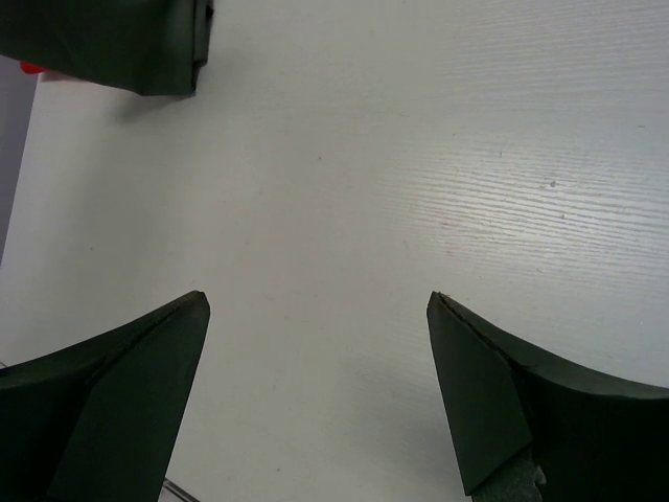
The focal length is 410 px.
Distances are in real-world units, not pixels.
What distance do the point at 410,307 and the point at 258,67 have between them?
0.287 m

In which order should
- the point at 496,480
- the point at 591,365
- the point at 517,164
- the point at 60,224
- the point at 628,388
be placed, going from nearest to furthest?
the point at 628,388 < the point at 496,480 < the point at 591,365 < the point at 517,164 < the point at 60,224

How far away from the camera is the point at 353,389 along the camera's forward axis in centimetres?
32.5

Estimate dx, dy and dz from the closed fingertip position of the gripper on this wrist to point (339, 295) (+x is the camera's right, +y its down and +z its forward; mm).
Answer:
(10, 15, 190)

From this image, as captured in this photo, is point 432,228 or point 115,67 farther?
point 115,67

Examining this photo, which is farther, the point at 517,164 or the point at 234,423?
the point at 234,423

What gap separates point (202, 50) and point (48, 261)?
381mm

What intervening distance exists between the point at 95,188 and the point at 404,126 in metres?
0.432

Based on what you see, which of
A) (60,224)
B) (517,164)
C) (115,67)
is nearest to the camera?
(517,164)

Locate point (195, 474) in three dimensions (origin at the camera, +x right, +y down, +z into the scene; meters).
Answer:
(-0.137, 0.213, 0.399)

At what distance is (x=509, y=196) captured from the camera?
281 mm

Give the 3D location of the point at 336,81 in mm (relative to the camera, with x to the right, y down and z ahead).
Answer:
(1, -157, 364)

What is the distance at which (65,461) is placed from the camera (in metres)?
0.072

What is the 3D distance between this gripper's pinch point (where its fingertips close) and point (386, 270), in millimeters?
178

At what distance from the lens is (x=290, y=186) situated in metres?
0.377

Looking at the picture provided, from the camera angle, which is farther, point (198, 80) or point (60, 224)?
point (60, 224)

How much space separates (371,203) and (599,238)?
16.1 cm

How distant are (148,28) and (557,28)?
1.273 ft

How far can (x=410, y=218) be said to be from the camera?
12.43 inches

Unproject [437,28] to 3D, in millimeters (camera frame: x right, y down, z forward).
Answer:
(81, -180, 320)

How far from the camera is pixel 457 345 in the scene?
11.7 centimetres

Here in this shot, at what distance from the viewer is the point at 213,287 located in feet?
1.354

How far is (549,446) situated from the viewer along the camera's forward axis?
0.068 meters

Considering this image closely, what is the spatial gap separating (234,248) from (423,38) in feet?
0.822

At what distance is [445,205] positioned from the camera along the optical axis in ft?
0.994

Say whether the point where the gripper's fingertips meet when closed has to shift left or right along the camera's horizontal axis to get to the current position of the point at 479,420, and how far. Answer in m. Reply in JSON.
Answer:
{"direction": "right", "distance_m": 0.042}

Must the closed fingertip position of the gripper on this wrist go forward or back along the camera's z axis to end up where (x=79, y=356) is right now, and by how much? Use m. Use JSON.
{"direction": "back", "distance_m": 0.063}
